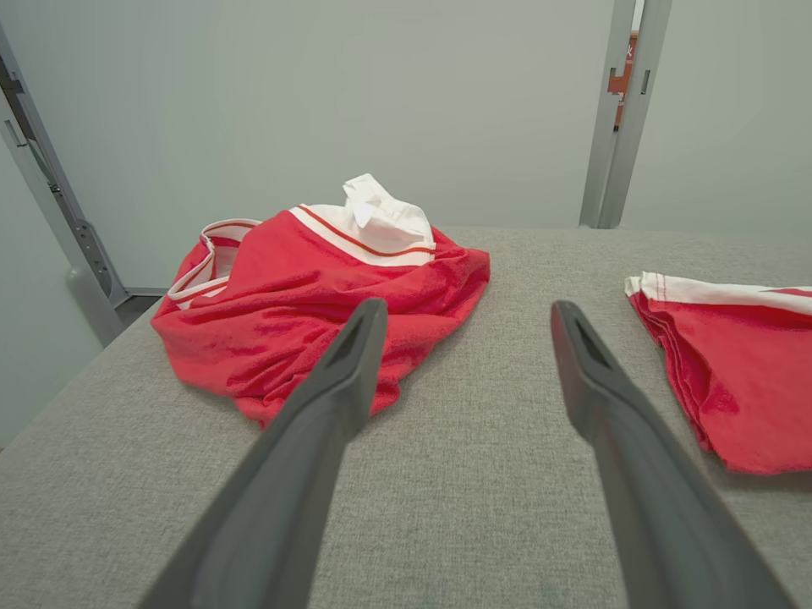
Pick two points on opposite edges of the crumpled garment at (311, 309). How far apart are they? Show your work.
Physical size ≈ 17.6 cm
Edge pixels: (242, 413), (389, 193)
Size in pixels = sqrt((389 - 242)^2 + (413 - 193)^2) = 265 px
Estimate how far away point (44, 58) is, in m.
0.633
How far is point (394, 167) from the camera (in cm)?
71.9
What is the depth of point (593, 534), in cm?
18.1
